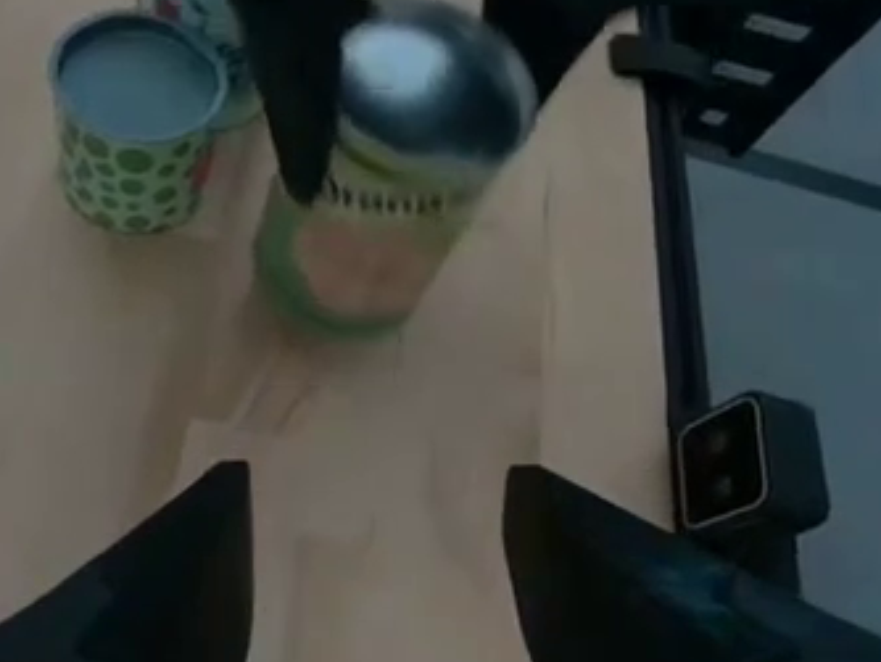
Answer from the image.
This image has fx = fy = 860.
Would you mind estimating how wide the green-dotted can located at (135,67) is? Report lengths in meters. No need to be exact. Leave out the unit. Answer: 0.06
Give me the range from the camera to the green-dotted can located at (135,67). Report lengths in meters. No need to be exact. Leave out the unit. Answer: 0.32
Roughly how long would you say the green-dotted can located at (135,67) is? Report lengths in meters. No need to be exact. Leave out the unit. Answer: 0.08
